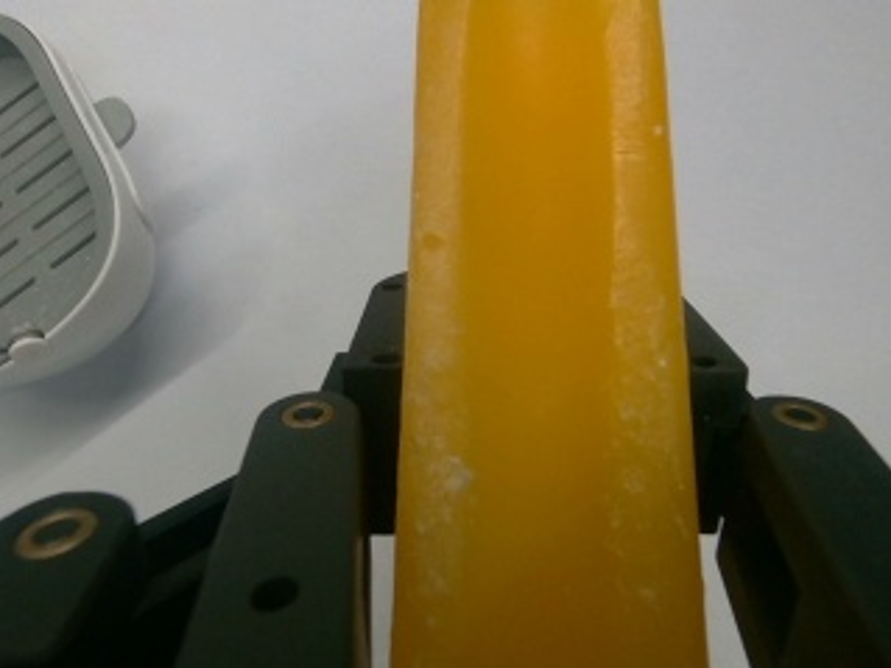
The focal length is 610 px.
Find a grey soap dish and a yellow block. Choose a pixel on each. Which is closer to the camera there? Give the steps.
Grey soap dish: pixel (20, 252), depth ~ 19.3 cm
Yellow block: pixel (548, 579), depth ~ 6.6 cm
Comparison: 6.6 < 19.3
Answer: yellow block
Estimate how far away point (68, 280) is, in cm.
18.8
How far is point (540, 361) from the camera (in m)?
0.07
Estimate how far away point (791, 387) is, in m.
0.22
